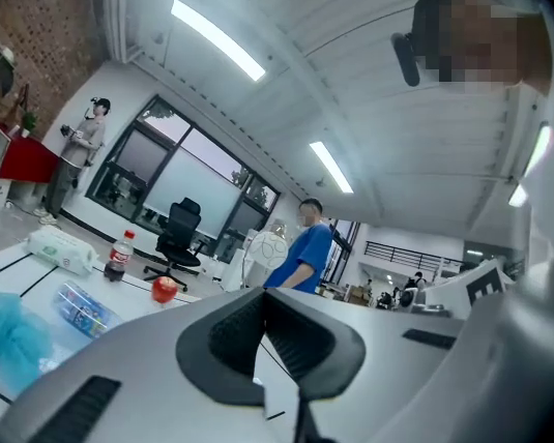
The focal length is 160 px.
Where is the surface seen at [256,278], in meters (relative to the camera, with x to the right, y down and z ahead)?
(-0.425, 1.230, 3.232)

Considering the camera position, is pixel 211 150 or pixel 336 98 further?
pixel 211 150

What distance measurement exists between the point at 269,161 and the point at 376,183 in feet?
7.153

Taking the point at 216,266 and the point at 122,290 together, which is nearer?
the point at 122,290

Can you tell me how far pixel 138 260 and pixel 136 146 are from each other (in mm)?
1916

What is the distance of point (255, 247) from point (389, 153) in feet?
7.649

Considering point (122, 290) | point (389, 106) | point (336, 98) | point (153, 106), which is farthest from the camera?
point (153, 106)

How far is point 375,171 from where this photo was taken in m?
2.291

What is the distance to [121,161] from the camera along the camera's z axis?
5.803 feet

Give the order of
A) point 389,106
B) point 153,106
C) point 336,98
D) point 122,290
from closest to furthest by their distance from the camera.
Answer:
point 122,290 → point 389,106 → point 336,98 → point 153,106

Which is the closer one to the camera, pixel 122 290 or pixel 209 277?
pixel 122 290

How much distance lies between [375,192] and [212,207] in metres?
3.215

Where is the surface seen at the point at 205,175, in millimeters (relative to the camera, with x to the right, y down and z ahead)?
(-1392, -905, 2802)

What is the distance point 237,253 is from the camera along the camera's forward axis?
3002mm

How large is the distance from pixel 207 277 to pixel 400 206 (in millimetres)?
3979

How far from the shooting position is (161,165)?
87.12 inches

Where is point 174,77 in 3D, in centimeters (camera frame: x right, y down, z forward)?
(-167.2, -244.7, 169.8)

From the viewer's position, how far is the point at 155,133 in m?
2.034

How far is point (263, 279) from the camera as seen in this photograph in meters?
3.127

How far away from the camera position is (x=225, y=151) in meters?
2.984

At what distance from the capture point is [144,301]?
0.323 meters

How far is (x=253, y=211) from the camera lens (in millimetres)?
3680

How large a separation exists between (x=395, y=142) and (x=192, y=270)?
12.268 feet
